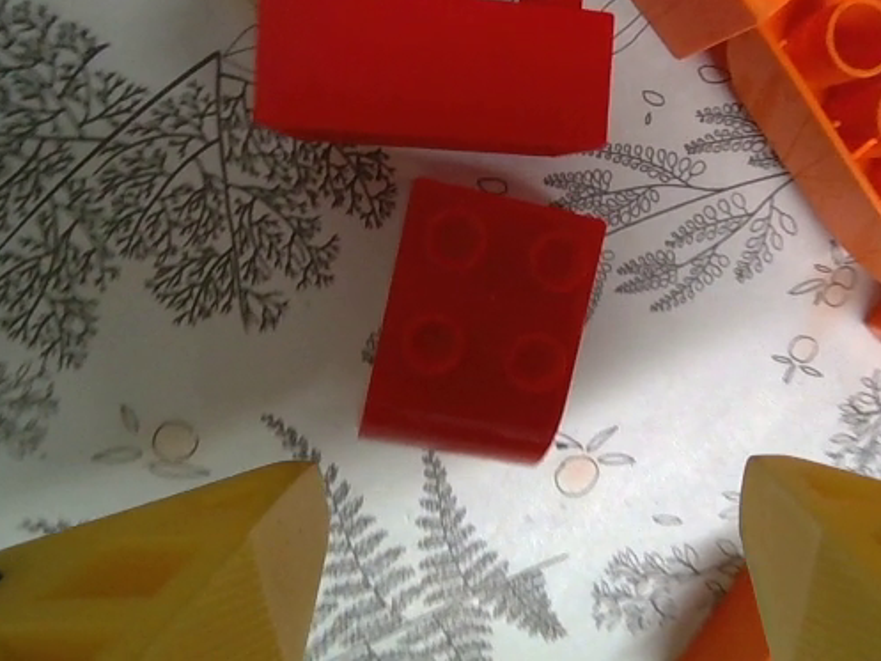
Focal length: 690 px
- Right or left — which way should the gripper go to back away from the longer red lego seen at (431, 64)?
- Right
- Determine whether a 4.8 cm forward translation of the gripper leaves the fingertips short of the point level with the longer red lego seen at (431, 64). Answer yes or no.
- No
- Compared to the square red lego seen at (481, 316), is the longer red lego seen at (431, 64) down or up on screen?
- Up
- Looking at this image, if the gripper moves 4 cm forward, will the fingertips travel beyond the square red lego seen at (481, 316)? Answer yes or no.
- Yes
